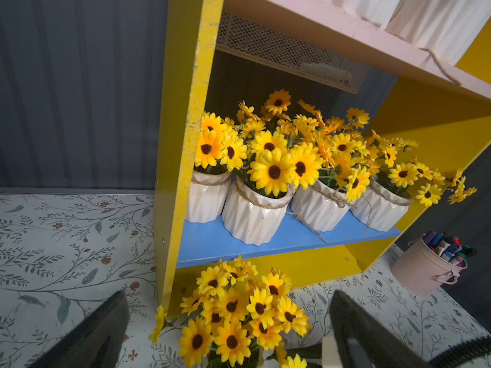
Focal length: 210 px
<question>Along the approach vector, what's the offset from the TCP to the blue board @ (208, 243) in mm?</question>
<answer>160 mm.</answer>
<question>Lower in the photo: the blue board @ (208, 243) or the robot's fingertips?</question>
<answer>The robot's fingertips.</answer>
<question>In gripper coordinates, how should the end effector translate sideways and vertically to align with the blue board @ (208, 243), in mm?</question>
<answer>27 mm left, then 112 mm down.</answer>
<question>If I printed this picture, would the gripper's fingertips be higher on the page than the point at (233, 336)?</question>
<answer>Yes.</answer>
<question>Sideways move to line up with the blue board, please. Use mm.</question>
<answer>27 mm left.</answer>
